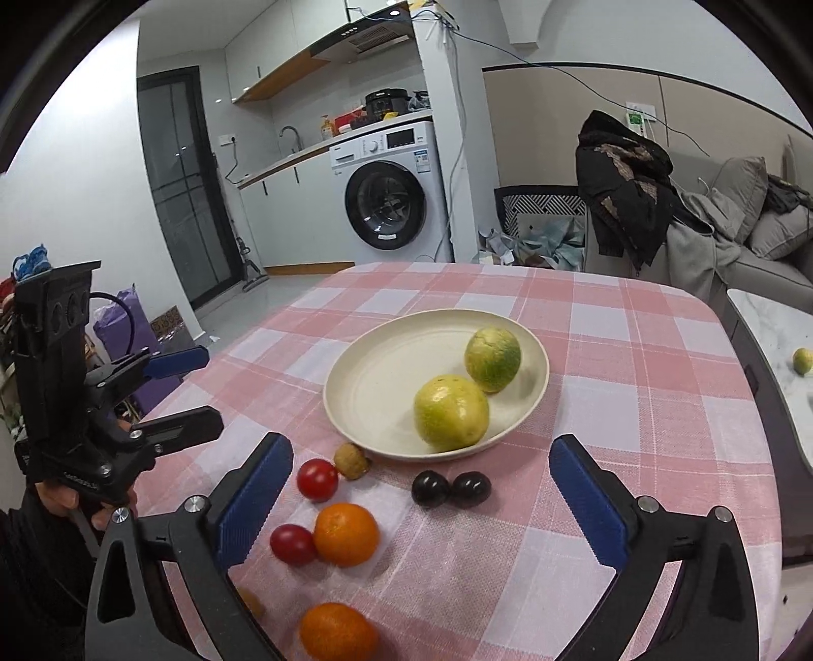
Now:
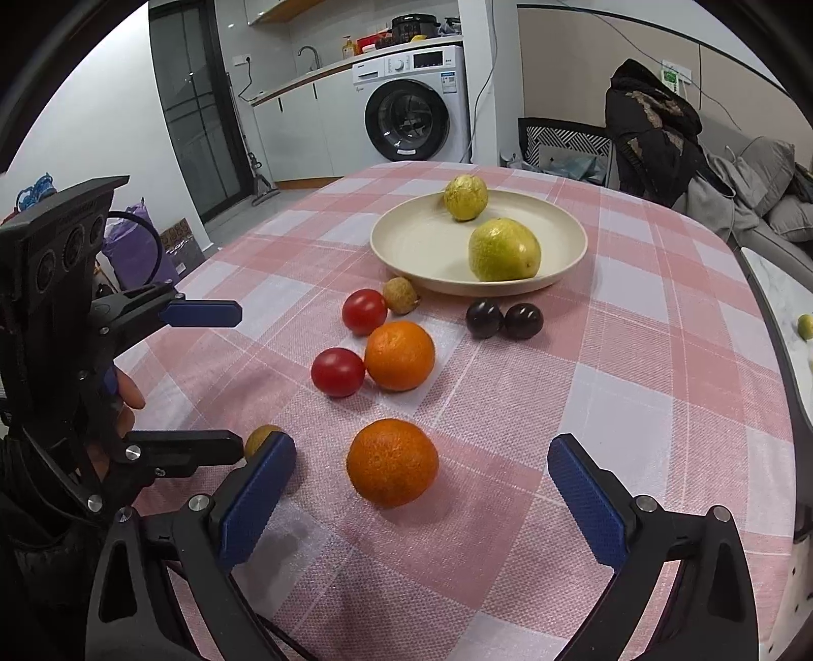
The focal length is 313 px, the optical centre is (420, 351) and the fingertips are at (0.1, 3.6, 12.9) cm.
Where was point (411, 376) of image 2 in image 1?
[355, 558]
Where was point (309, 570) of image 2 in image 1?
out of view
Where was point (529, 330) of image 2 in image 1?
[475, 500]
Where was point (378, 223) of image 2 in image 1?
[332, 370]
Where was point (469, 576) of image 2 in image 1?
out of view
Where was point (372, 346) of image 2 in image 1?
[319, 527]
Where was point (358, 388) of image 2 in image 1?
[312, 559]
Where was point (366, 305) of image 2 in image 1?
[317, 476]
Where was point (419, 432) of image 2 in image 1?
[359, 617]
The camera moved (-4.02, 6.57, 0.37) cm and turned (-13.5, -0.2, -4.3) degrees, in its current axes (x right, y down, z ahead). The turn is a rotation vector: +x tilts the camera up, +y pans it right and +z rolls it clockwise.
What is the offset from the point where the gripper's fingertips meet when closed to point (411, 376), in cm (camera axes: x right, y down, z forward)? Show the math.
In image 1: (355, 558)
Lens distortion: too large to triangulate
Depth by eye ≈ 17.2 cm
Right of the camera = (x - centre x) · depth / focal length = (411 - 420) · 17.2 / 313 = -0.5 cm
Down from the camera = (y - centre y) · depth / focal length = (376 - 351) · 17.2 / 313 = 1.4 cm
Offset = (right, down, depth) - fingertips = (-0.5, 1.4, 17.2) - (0.1, 3.6, 12.9) = (-0.6, -2.2, 4.3) cm
Is that point where the fingertips would close? no
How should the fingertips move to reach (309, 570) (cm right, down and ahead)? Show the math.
In image 1: out of view, so can't triangulate
Depth by eye ≈ 11.7 cm
Right of the camera ≈ -5.4 cm
Down from the camera ≈ 10.7 cm
Offset = (right, down, depth) - fingertips = (-5.4, 10.7, 11.7) - (0.1, 3.6, 12.9) = (-5.5, 7.1, -1.2) cm
Is that point where the fingertips would close? no
